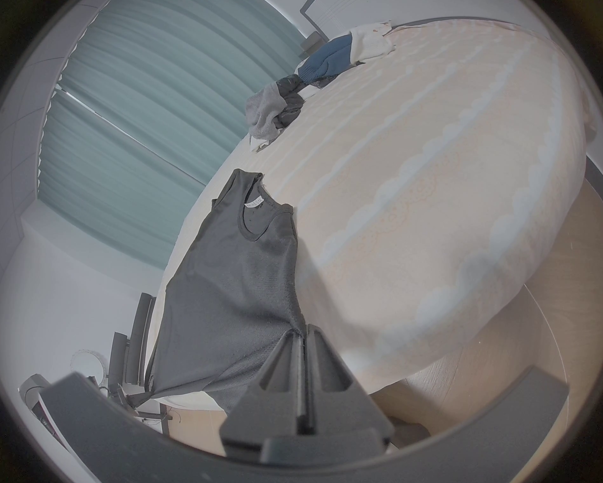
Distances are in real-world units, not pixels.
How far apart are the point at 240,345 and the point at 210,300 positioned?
112 mm

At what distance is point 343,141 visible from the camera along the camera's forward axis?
18.6 centimetres

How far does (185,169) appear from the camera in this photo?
137.1 centimetres

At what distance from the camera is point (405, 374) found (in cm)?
7.5

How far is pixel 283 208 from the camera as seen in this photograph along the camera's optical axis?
198 mm

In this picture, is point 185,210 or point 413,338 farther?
point 185,210

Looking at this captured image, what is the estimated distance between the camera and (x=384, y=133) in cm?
14.4

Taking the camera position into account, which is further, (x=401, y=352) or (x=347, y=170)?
(x=347, y=170)

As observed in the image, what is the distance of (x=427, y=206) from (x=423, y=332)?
0.076 m

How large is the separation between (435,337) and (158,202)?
2244 millimetres

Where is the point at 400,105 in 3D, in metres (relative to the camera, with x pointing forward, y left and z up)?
(0.147, -0.121, 0.166)

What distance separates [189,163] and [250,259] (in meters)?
1.765

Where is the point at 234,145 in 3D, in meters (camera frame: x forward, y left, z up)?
(1.397, 0.643, 0.935)

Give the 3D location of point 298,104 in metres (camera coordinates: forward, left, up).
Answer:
(0.414, 0.007, 0.413)

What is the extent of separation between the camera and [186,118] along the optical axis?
1.090 meters

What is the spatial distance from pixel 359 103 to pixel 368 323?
30.1cm

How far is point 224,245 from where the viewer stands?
0.870 ft

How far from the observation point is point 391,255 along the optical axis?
95 millimetres

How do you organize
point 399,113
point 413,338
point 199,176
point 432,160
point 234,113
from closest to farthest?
point 413,338 → point 432,160 → point 399,113 → point 234,113 → point 199,176

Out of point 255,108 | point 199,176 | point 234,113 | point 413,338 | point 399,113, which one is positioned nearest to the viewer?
point 413,338

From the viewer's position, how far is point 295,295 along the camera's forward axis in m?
0.124

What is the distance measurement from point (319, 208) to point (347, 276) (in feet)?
0.251

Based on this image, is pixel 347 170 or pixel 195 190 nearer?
pixel 347 170
